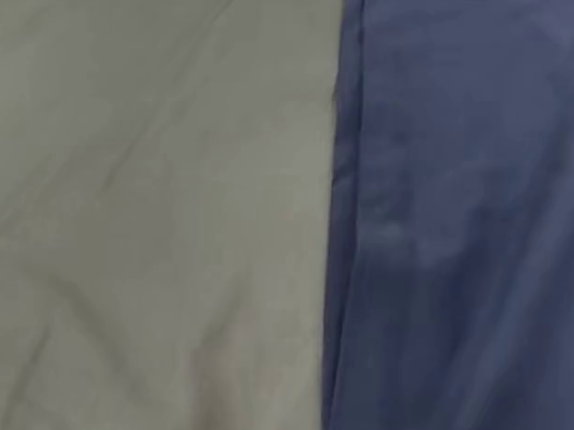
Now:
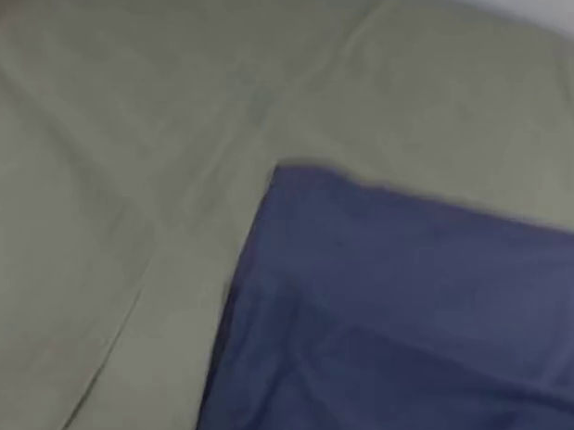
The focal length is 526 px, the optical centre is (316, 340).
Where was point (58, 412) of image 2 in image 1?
[213, 2]
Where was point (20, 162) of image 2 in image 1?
out of view
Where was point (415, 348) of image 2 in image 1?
out of view
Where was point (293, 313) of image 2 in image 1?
out of view
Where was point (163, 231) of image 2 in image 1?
out of view
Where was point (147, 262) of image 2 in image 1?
out of view
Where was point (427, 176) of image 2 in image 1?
out of view
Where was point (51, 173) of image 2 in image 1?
out of view
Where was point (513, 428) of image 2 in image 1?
out of view
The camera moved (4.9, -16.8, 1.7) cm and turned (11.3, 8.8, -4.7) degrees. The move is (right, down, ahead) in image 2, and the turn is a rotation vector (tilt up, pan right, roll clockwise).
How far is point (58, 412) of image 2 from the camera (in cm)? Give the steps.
Match in image 1: (213, 2)
Lens distortion: too large to triangulate
Depth by eye ≈ 23.8 cm
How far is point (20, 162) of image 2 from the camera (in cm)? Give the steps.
Match in image 1: out of view, so can't triangulate
Depth by eye ≈ 33.5 cm
